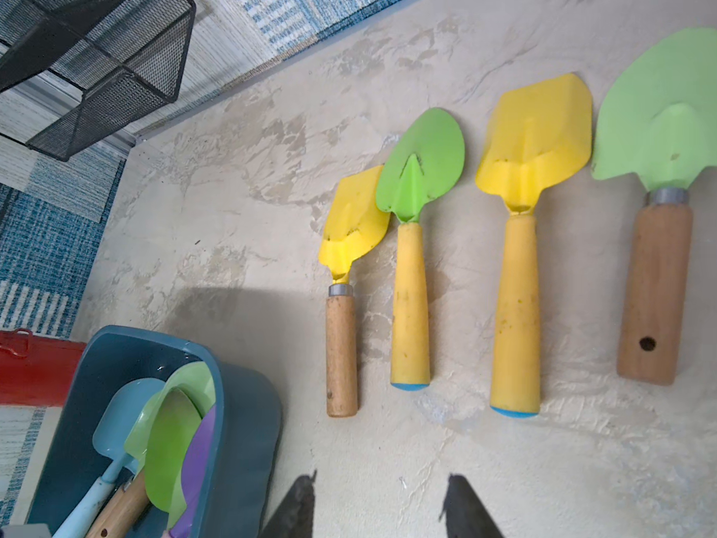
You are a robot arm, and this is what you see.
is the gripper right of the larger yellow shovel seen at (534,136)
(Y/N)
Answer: N.
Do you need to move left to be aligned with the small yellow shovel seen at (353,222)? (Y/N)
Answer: Y.
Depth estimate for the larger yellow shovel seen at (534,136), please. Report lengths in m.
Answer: 0.206 m.
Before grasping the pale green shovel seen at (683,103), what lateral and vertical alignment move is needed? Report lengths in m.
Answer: 0.156 m to the right and 0.094 m up.
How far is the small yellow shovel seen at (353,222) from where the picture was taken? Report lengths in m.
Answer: 0.265 m.
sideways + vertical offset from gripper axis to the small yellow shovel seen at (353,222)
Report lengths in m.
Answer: 0.023 m to the left and 0.021 m up.
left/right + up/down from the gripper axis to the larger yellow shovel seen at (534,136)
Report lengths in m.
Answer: 0.090 m to the right and 0.078 m up.
